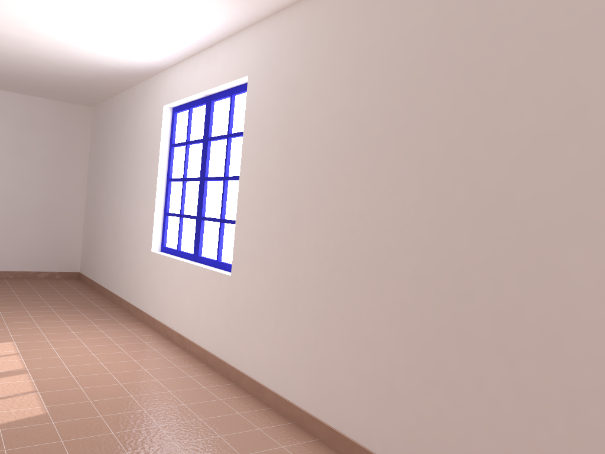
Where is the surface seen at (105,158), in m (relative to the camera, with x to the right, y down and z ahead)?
(-2.57, -0.89, 6.83)

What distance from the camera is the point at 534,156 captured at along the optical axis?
1888 mm

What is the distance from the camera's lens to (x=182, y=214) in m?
4.85

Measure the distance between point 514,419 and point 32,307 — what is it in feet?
16.4

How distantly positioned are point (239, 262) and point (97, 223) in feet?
13.1

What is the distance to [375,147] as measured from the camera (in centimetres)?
258

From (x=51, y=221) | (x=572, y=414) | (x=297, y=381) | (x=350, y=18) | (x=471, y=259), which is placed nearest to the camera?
(x=572, y=414)

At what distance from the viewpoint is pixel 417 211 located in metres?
2.33

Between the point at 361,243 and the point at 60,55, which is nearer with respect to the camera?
the point at 361,243

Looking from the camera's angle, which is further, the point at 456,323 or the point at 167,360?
the point at 167,360

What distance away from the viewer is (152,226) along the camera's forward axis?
517cm

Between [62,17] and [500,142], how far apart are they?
341 cm

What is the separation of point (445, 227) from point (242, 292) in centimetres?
178

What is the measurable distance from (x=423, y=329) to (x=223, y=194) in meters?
2.32

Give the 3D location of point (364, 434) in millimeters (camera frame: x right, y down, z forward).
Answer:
(297, 997, 2523)

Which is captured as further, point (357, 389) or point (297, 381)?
point (297, 381)

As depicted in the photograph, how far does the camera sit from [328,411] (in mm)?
2756

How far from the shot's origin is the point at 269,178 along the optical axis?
340 centimetres

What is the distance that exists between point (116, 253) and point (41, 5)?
3.11 meters

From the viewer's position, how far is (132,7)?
11.8 feet

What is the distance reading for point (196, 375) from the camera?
3.69 meters

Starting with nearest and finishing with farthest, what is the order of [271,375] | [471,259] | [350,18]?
[471,259]
[350,18]
[271,375]

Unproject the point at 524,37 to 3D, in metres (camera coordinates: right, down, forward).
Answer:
(0.83, -0.70, 1.95)
